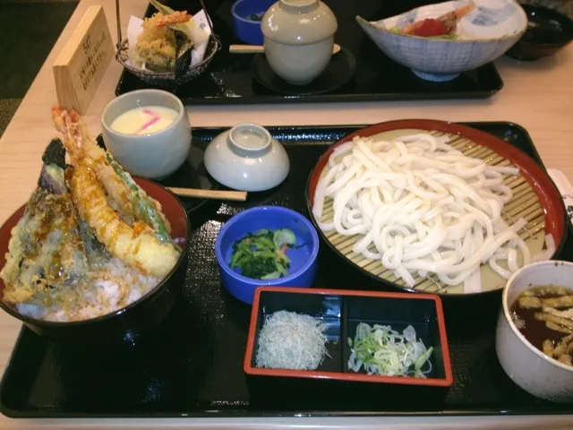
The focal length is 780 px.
<question>Is the small white bowl at pixel [151, 144]'s width bigger than 40 mm? (yes/no)</question>
<answer>yes</answer>
<question>What does the black round saucer at pixel [188, 176] measure lengthwise?</question>
<answer>about 128 mm</answer>
<question>Okay, and how long is the black rectangular divided dish at pixel [338, 348]?</question>
<answer>about 157 mm</answer>
